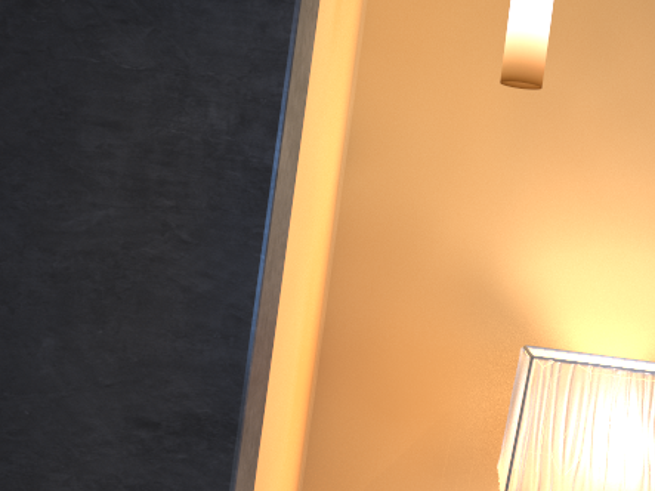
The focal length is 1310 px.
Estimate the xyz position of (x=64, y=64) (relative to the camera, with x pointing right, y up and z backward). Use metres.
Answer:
(-0.41, 0.28, -2.12)

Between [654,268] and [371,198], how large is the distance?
734 mm

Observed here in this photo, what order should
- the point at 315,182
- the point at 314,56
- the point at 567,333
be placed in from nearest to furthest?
the point at 314,56 < the point at 315,182 < the point at 567,333

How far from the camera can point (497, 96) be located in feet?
10.8

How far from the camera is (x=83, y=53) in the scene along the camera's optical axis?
212 centimetres

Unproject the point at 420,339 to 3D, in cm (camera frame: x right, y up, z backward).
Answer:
(23, -24, -329)

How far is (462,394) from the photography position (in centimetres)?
328

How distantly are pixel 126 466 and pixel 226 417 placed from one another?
0.17 meters

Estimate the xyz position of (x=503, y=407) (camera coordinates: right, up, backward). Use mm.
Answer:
(441, -407, -3267)

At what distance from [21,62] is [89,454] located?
0.62 metres

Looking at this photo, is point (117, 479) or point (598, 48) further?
point (598, 48)

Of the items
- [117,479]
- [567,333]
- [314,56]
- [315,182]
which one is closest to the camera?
[117,479]

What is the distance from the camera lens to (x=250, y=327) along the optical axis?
2.08m

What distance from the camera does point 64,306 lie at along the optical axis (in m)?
2.11

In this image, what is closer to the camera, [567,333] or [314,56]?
[314,56]

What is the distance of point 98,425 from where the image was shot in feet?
6.90

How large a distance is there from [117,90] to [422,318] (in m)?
1.38

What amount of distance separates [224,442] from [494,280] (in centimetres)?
135

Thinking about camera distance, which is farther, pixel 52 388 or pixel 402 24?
pixel 402 24

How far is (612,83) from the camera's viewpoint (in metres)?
3.26

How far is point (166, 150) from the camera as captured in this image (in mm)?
2103

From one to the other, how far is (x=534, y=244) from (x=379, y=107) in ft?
1.72

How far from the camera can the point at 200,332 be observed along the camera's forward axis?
2091 millimetres
